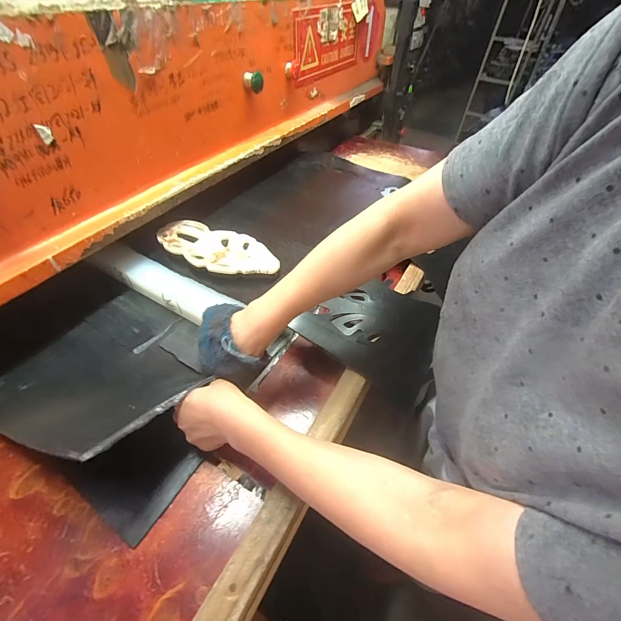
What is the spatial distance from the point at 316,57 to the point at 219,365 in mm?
855

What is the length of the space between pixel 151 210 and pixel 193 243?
8.3cm

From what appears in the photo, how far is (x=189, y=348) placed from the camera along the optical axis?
48.0 centimetres

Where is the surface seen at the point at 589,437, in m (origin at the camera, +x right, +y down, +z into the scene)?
(0.151, 0.069, 0.172)

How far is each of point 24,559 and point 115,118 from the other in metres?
0.544

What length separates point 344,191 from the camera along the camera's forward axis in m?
0.765

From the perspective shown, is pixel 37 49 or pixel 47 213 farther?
pixel 47 213

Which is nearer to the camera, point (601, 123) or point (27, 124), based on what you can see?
point (601, 123)

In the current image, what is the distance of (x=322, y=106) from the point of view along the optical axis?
908 millimetres

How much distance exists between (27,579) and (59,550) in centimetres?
2.8

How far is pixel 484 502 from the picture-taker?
22.6cm

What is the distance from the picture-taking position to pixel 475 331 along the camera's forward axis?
275 millimetres

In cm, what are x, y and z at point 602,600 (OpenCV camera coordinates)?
(13.6, 13.5, 14.8)

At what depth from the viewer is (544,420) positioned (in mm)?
197

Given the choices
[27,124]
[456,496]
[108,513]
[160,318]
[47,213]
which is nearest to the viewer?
[456,496]

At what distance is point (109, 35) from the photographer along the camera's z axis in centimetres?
41.8

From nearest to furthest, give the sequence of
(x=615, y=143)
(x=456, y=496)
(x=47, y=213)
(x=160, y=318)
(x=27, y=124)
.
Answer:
(x=615, y=143) → (x=456, y=496) → (x=27, y=124) → (x=47, y=213) → (x=160, y=318)

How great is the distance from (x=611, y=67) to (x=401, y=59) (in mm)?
1227

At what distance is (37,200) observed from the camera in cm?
41.3

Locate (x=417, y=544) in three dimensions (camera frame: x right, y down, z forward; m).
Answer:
(0.075, 0.165, 0.224)

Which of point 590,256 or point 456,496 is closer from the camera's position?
point 590,256

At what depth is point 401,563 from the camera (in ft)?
0.752

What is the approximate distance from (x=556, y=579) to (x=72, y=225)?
61.1 centimetres
